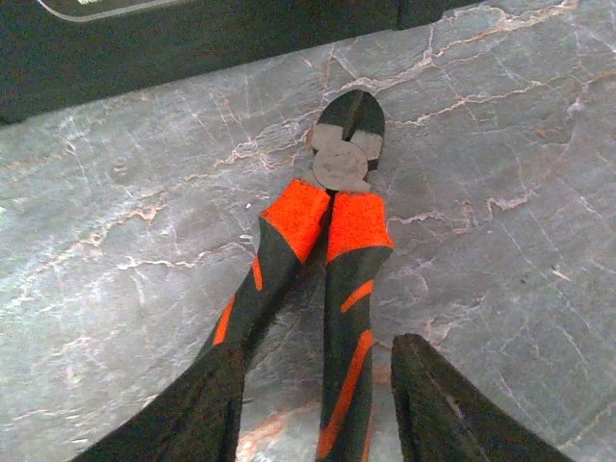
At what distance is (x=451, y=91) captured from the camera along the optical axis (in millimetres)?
138

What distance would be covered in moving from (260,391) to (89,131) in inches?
4.98

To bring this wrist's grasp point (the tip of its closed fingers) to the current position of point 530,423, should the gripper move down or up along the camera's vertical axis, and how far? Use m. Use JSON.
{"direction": "down", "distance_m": 0.024}

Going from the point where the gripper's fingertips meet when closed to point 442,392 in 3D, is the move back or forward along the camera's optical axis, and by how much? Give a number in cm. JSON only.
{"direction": "back", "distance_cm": 3.2}

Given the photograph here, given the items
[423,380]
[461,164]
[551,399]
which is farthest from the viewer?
[461,164]

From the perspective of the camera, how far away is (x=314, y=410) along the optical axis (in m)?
0.12

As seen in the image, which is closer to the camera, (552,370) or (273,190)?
(552,370)

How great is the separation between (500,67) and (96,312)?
0.571 feet

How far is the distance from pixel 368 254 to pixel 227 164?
0.07 m

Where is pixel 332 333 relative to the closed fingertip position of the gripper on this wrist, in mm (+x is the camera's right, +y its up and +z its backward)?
(7, 4, -9)

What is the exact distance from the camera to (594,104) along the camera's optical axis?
12.9 cm

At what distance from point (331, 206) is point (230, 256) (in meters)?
0.04

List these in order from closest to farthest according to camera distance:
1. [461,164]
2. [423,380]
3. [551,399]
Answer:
[423,380], [551,399], [461,164]

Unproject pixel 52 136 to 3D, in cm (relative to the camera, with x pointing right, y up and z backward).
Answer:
(-10.9, 4.0, -15.9)

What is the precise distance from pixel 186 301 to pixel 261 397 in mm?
42

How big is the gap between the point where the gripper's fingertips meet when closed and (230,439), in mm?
26

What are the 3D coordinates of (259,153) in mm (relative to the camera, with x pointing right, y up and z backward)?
(-17, 29, -143)

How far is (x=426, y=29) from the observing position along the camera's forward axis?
14.6 centimetres

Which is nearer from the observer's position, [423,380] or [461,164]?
[423,380]

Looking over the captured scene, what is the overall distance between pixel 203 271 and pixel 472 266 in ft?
0.30

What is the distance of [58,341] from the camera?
136mm

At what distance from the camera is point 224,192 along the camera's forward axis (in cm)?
14.1

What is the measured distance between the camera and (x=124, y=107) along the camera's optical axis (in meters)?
0.16

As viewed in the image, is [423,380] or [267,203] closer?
[423,380]

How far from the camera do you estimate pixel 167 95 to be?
15.6cm

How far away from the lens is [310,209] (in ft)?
0.39

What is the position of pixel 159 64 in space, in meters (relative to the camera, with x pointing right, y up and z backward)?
(-0.055, 0.061, -0.139)
